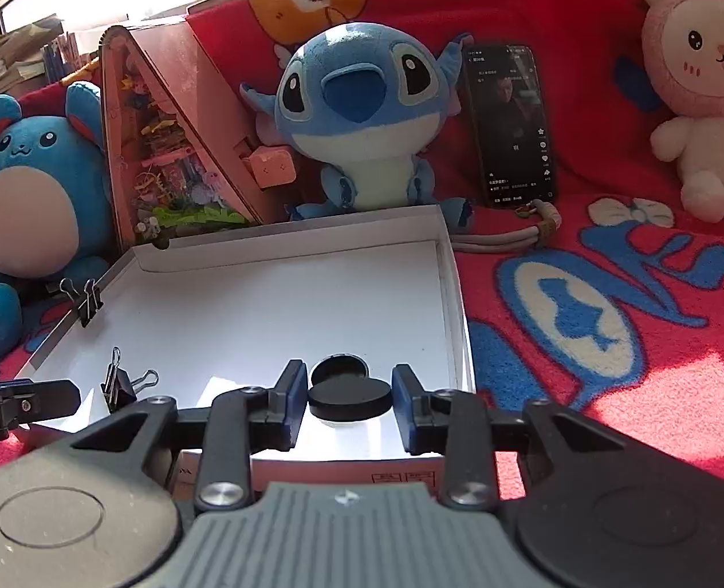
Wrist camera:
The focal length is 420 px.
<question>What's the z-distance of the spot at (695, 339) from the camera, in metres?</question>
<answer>0.204 m.</answer>
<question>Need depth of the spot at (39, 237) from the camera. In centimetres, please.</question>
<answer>33.4 cm.</answer>
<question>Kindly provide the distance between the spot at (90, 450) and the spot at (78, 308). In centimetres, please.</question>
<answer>30.1 cm.</answer>
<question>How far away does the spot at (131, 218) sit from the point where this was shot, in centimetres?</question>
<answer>37.5 cm.</answer>
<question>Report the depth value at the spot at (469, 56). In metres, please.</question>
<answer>0.354 m.</answer>
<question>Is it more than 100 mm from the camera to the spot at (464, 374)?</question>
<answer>Yes.</answer>
